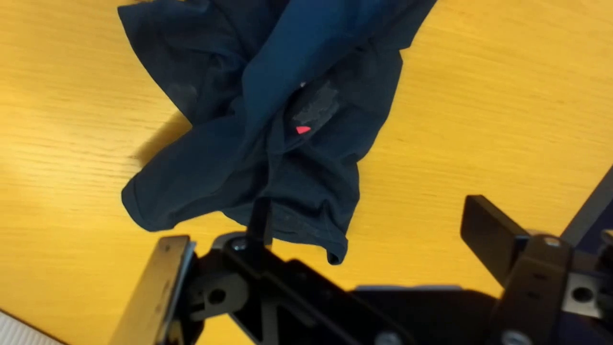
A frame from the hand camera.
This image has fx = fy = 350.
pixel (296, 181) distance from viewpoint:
11.7 inches
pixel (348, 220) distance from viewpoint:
13.2 inches
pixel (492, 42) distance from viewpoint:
11.5 inches
